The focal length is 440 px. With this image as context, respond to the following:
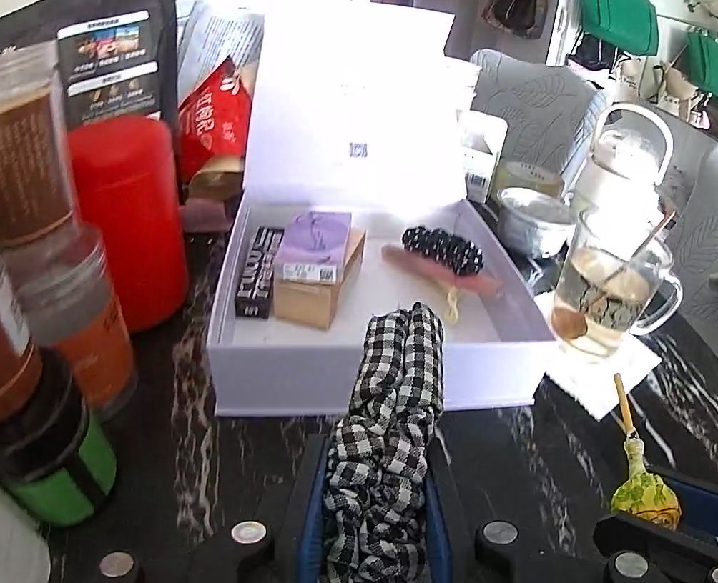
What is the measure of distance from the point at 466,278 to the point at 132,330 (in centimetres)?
27.1

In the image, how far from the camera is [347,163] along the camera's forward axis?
429 millimetres

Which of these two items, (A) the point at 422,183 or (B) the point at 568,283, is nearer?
(B) the point at 568,283

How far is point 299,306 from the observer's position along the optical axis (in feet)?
1.076

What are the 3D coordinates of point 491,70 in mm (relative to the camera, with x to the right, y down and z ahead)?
(297, -514, 885)

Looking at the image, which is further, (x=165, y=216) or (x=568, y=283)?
(x=568, y=283)

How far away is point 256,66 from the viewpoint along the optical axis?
0.463 m

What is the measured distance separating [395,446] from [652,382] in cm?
34.2

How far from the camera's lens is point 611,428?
11.07 inches

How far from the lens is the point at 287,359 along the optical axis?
0.809ft

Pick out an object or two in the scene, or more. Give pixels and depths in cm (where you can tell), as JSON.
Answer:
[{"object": "open white box", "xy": [288, 380], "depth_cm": 25.6}, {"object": "glass mug", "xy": [608, 295]}, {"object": "dark hair clip", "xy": [443, 252], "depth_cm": 36.0}, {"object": "black-and-white checked scrunchie", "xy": [390, 424], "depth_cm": 10.7}, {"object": "red canister", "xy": [124, 223], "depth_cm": 26.4}, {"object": "tan box", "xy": [305, 305], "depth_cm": 32.7}]

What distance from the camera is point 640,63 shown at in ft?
5.636

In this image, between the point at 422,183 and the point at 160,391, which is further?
the point at 422,183

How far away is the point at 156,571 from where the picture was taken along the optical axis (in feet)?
0.215

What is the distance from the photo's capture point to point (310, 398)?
268mm

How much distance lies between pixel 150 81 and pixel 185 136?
0.096 meters

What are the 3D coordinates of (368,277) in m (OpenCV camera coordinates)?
(0.009, -0.013, 0.399)

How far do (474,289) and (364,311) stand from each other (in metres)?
0.092
